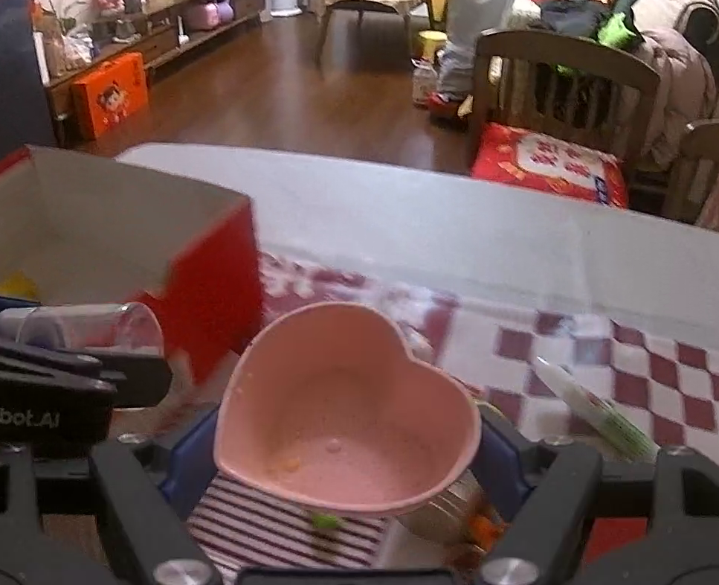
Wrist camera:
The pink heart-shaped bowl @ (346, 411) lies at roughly 15.3 cm from the camera.
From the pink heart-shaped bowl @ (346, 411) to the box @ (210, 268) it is 23.3 cm.
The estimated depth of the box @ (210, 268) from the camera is 36.0 cm.
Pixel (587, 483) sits 8.0 cm from the camera.
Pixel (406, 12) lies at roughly 299.8 cm from the camera.
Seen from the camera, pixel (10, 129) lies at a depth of 198.6 cm.
